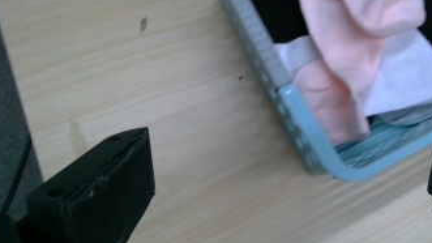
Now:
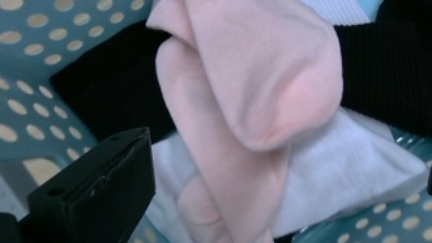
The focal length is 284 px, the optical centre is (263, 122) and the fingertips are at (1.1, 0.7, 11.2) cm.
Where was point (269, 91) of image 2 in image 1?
out of view
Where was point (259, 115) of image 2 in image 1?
[377, 9]
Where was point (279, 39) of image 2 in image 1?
out of view
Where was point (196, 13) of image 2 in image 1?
out of view
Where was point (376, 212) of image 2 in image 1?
out of view
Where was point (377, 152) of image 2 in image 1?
out of view
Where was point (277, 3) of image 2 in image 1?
out of view
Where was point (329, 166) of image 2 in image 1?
[407, 70]
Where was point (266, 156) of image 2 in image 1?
[367, 49]
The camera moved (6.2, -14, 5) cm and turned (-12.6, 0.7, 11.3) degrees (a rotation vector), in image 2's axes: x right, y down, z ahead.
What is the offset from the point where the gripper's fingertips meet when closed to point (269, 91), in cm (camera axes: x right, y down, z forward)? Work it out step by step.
In image 1: out of view, so can't triangulate
Depth by eye ≈ 14.9 cm
Right of the camera = (x − centre x) × depth ÷ focal length = (269 − 263) × 14.9 ÷ 284 = 0.3 cm
Down from the camera = (y − centre y) × depth ÷ focal length = (91 − 122) × 14.9 ÷ 284 = -1.6 cm
Offset = (right, down, depth) − fingertips = (0.3, -1.6, 14.9) − (1.1, 0.7, 11.2) = (-0.8, -2.3, 3.7) cm
Is that point where the fingertips would close? no
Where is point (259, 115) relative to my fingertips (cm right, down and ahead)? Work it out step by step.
In image 1: (377, 9)
Lens distortion: small
With the camera's turn undone = (377, 9) rotated by (12.6, -0.7, -11.3) degrees = (354, -94)
Shift in y = -94 − 115 = -209 px
Pixels from centre = -94 − 122 = -216 px
Depth = (focal length × move down − pixels from centre × move ahead) ÷ shift = (284 × (-14) − (-216) × 5) ÷ (-209) = (-3976 − (-1080)) ÷ (-209) = -2896 ÷ (-209) = 13.9 cm
Right of the camera = (x − centre x) × depth ÷ focal length = (259 − 263) × 13.9 ÷ 284 = -0.2 cm
Down from the camera = (y − centre y) × depth ÷ focal length = (115 − 122) × 13.9 ÷ 284 = -0.3 cm
Offset = (right, down, depth) − fingertips = (-0.2, -0.3, 13.9) − (1.1, 0.7, 11.2) = (-1.3, -1.0, 2.7) cm
Is that point where the fingertips would close? no
